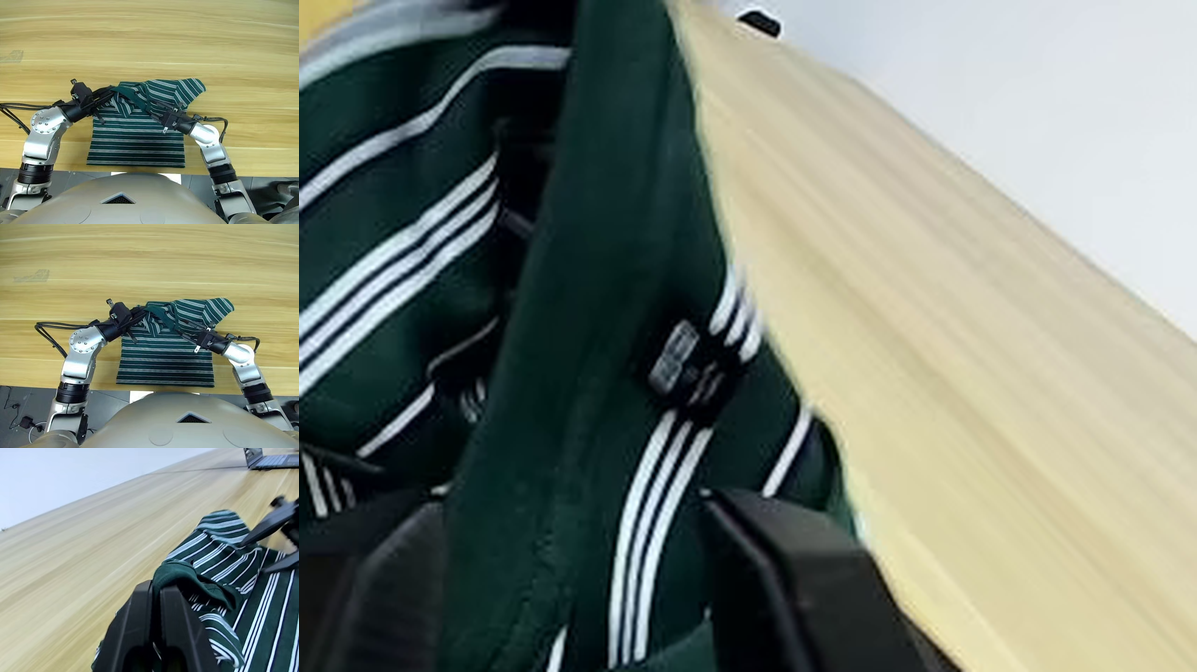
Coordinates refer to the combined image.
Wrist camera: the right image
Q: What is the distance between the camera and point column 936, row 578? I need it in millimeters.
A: I'd estimate 261 mm.
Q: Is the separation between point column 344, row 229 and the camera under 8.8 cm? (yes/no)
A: no
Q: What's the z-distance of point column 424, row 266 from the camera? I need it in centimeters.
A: About 13.7 cm from the camera.
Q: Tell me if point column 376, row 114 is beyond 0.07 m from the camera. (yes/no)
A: yes
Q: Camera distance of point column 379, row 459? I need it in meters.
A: It's roughly 0.141 m from the lens.
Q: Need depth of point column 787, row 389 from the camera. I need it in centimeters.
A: Point column 787, row 389 sits about 15.9 cm away.
